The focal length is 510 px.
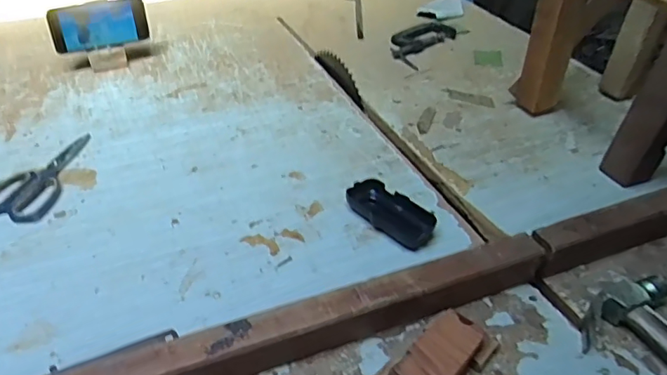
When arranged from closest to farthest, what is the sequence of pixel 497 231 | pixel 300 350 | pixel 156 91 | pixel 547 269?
pixel 300 350 < pixel 547 269 < pixel 497 231 < pixel 156 91

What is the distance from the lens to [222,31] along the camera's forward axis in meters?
1.04

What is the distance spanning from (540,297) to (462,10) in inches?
29.10

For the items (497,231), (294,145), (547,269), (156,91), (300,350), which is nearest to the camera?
(300,350)

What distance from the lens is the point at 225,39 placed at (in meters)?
1.01

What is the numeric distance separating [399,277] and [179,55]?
0.65 metres

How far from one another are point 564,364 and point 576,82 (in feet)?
2.08

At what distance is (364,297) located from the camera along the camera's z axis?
1.577ft

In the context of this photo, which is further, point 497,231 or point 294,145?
point 294,145

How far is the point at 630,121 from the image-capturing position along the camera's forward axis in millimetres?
674

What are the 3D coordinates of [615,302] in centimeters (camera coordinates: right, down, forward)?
(26.7, 11.1, 53.2)

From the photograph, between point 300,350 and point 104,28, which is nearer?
point 300,350

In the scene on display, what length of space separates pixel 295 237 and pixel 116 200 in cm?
23.6

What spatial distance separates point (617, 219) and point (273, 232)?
383 millimetres

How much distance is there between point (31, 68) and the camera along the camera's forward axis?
86.0 cm

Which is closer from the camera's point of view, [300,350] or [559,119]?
[300,350]

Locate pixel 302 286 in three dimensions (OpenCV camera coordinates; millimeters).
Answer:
(-36, 106, 547)

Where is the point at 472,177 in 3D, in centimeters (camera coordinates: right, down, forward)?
(18.2, -1.3, 71.9)

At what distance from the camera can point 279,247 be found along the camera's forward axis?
1.927 feet

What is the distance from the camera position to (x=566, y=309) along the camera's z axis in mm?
547

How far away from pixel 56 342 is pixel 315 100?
0.54m

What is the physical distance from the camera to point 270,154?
28.69 inches

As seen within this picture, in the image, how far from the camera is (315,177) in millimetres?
697
